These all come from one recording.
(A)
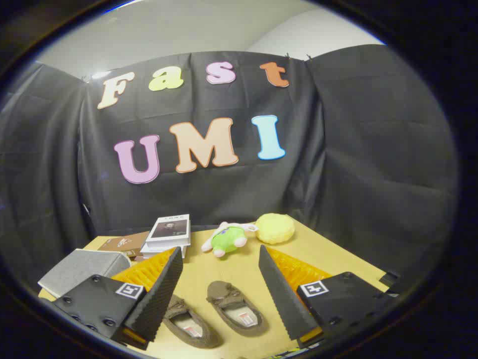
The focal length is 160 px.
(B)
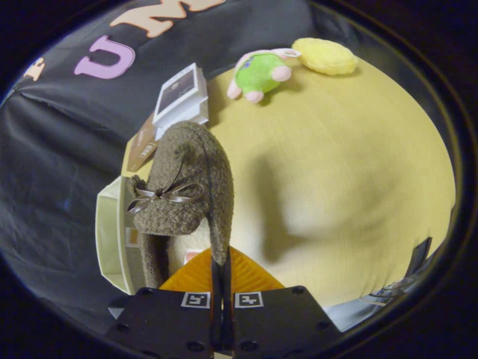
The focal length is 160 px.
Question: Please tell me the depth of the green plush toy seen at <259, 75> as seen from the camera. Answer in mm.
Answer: ~281 millimetres.

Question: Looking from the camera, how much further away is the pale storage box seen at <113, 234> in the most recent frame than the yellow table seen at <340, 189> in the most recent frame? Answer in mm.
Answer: ~111 millimetres.

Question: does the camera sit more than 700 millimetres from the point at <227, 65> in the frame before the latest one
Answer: Yes.

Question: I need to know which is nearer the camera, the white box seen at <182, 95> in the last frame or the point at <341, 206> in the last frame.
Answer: The point at <341, 206> in the last frame.

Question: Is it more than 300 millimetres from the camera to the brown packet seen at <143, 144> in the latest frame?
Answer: Yes.

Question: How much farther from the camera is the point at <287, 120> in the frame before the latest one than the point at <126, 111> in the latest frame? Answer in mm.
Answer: 289 millimetres.

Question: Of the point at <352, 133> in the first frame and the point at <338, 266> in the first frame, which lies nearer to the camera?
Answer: The point at <338, 266> in the first frame.

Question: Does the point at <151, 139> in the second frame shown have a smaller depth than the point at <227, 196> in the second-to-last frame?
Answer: Yes.

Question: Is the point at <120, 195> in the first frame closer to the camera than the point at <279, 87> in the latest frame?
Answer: No.

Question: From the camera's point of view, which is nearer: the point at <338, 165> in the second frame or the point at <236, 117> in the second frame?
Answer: The point at <338, 165> in the second frame.

